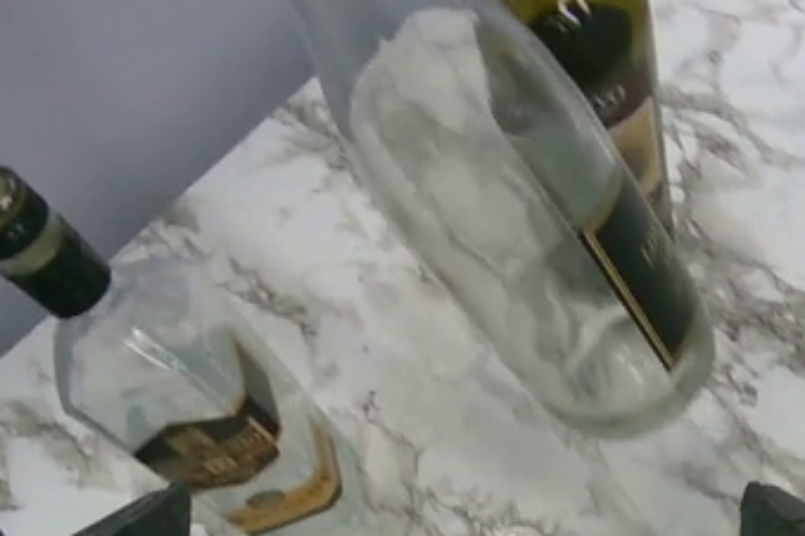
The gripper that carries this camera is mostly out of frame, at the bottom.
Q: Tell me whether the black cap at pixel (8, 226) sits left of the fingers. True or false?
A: true
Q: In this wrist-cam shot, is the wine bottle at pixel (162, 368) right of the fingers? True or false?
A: false
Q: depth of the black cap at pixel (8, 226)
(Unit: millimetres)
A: about 305 millimetres
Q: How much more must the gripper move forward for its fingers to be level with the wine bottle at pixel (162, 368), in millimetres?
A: about 160 millimetres
